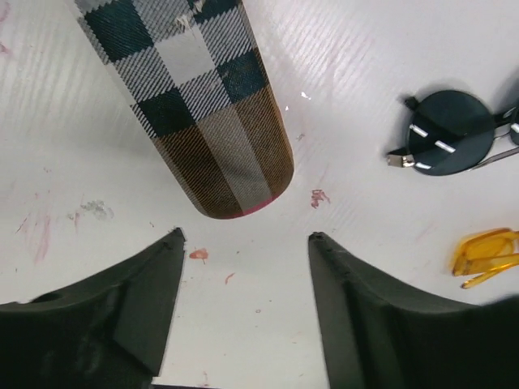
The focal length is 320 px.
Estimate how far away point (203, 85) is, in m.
0.129
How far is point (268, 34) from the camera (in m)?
0.159
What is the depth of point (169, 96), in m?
0.127
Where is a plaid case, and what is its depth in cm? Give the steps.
Pixel: (182, 60)
Edge pixels: (139, 120), (257, 50)
Span in pixels = sqrt((257 - 139)**2 + (120 - 50)**2) = 137 px
Actual span ~ 5.7 cm
Depth = focal length * actual span / span in pixels = 320 * 5.7 / 137 = 13.3 cm
